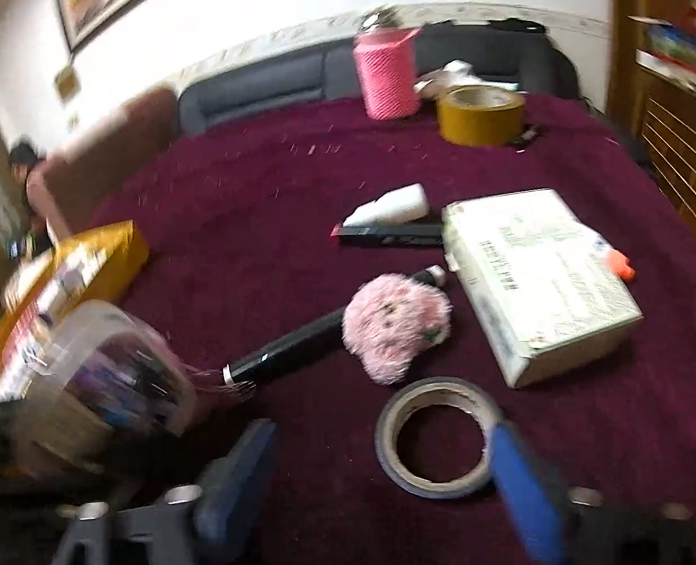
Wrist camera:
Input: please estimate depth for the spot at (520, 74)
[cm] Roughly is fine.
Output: 110
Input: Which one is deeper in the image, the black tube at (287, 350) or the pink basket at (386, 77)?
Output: pink basket
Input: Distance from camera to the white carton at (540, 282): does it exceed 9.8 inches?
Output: no
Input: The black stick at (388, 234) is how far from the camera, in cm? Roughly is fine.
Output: 25
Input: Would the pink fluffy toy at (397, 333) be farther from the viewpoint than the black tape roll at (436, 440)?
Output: yes
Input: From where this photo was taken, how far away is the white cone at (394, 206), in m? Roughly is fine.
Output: 0.26
